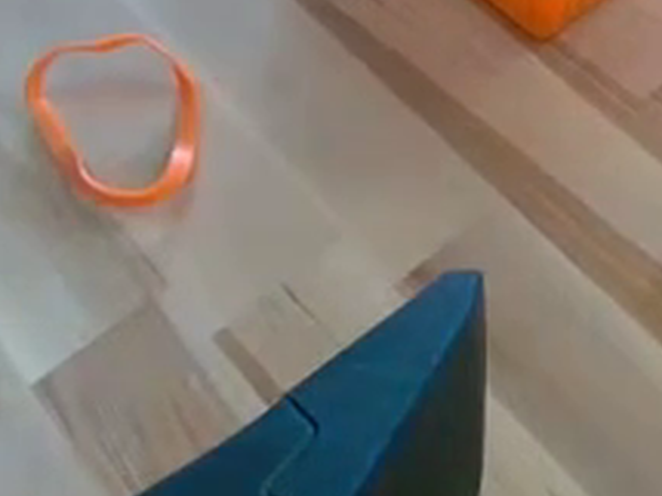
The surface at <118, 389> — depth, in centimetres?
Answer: That's 29.4 cm.
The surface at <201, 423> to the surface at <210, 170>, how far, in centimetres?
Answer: Best guess: 7.9 cm.
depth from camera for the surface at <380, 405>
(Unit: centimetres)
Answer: I'd say 7.3 cm.
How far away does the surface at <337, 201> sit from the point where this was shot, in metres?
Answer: About 0.310 m from the camera.
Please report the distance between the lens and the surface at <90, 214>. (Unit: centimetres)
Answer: It's 32.2 cm away.
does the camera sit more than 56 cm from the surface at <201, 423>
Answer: No.
